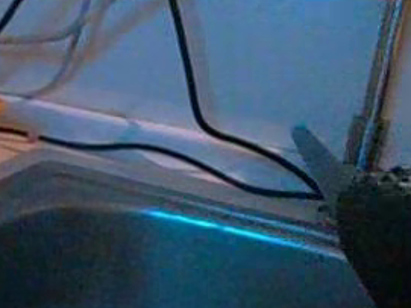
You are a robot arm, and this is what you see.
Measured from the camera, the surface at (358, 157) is 47.4 cm away.
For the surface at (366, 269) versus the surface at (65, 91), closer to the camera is the surface at (366, 269).
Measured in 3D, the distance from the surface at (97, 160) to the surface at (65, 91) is 7.7 cm.
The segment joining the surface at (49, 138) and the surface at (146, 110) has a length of 10.0 cm.
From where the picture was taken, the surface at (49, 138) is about 57.2 cm away.
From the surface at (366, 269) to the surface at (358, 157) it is 38.5 cm.
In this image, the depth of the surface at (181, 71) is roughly 53.7 cm.
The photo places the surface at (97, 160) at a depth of 54.9 cm.
